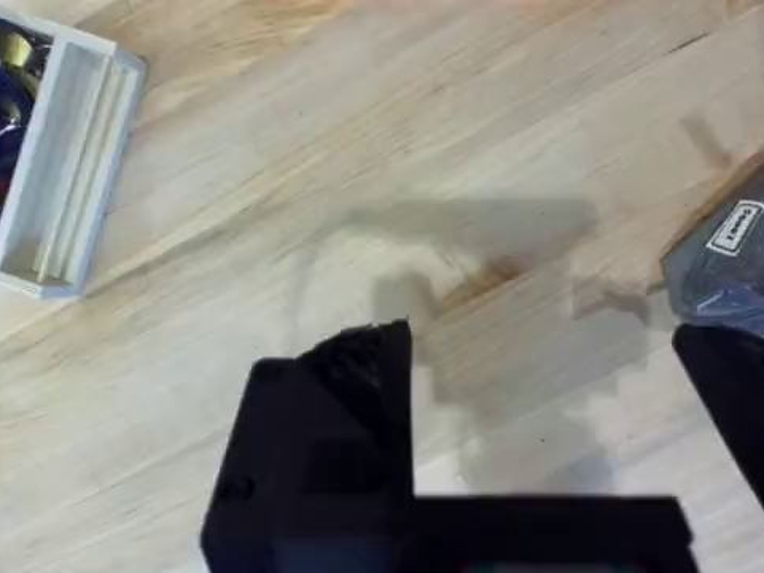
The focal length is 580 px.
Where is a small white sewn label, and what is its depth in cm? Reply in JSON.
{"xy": [729, 236], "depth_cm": 36.3}
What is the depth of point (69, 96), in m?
0.40
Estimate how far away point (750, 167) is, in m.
0.40
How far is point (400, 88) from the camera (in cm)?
41.8
